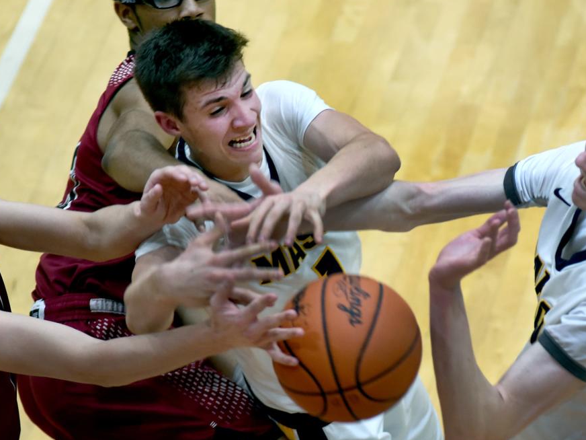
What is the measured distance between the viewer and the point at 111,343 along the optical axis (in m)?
6.15

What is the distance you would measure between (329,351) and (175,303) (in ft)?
1.64

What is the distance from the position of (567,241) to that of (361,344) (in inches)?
39.0

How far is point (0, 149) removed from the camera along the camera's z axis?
12.3 metres

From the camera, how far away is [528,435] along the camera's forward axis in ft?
22.4

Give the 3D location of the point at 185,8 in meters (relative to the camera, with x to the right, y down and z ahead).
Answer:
(-0.43, -0.85, 8.52)

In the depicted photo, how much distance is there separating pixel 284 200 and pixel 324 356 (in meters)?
0.56

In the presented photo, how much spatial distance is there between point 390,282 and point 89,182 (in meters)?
2.75

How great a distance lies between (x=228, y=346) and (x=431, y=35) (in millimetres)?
6965

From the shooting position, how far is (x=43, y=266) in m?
8.64

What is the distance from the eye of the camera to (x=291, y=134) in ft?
23.5

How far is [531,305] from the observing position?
1045 centimetres

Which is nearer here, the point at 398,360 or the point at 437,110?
the point at 398,360

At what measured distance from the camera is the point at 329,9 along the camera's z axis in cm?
1297

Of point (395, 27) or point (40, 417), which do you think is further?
point (395, 27)

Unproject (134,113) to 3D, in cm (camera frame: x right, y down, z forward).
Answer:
(-60, -40, 802)

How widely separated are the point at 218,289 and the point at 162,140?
8.19 feet

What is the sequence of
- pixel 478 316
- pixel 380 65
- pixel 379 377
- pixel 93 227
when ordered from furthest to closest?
pixel 380 65
pixel 478 316
pixel 93 227
pixel 379 377

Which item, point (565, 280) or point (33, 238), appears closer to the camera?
point (565, 280)

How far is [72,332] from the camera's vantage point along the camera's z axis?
247 inches

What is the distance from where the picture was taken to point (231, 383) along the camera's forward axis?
7.84 meters

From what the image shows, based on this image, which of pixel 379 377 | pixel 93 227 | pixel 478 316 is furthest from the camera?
pixel 478 316

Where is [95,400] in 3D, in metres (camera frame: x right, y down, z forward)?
(-0.71, 0.65, 7.65)
